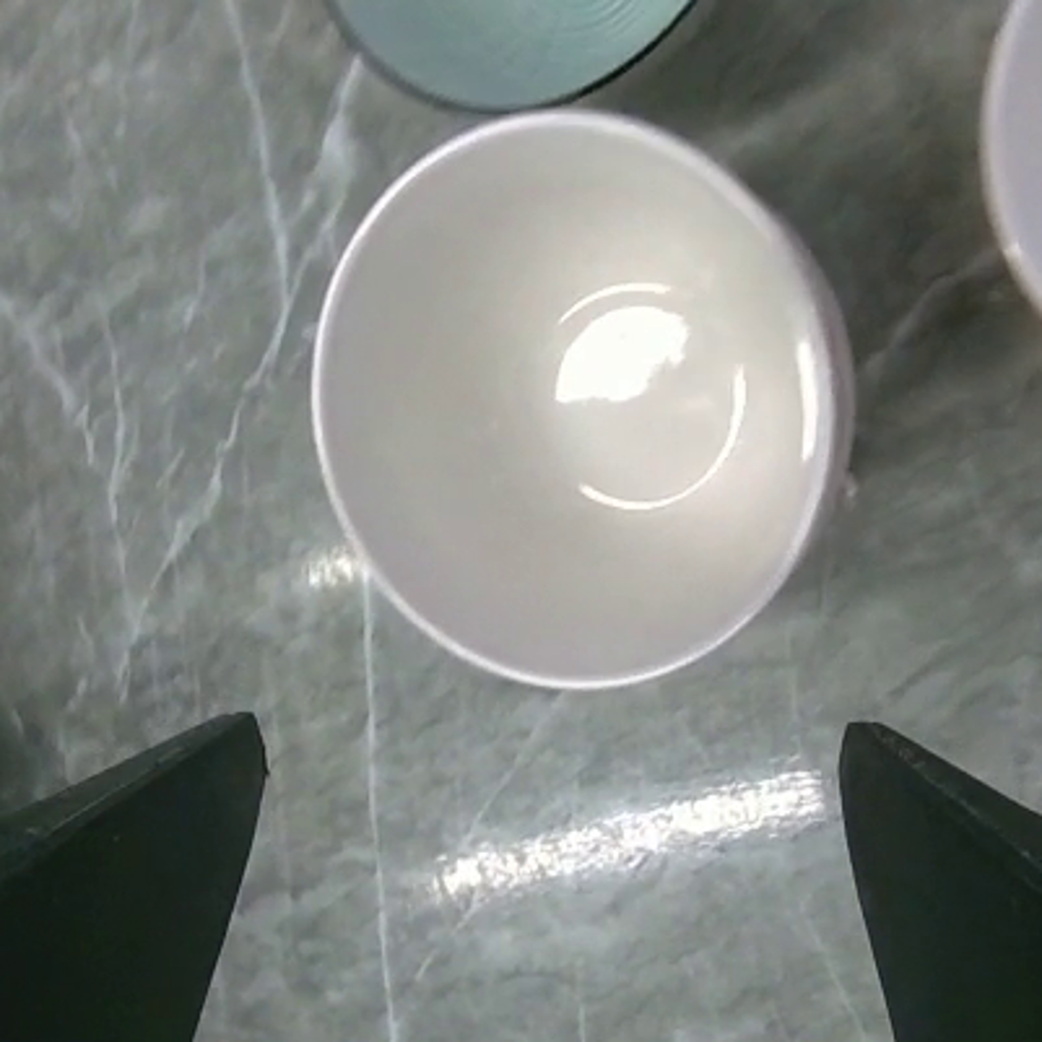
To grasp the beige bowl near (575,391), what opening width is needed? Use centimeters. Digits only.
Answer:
11.4
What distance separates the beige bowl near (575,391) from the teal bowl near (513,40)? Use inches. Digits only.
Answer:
3.4
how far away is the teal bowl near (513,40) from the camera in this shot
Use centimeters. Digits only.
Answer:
25.1
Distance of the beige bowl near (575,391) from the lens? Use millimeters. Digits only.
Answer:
258
